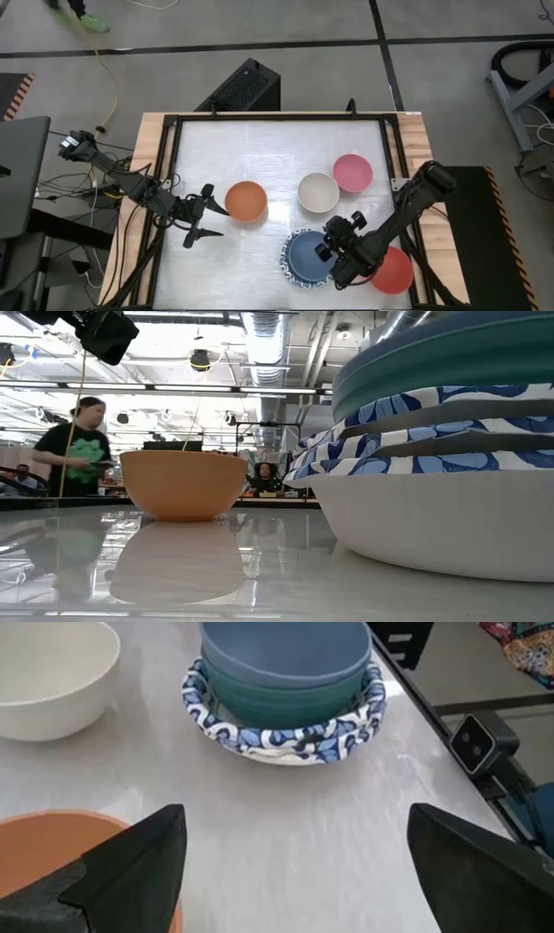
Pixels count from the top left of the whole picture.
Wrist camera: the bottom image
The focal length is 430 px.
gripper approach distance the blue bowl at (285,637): 32.3 cm
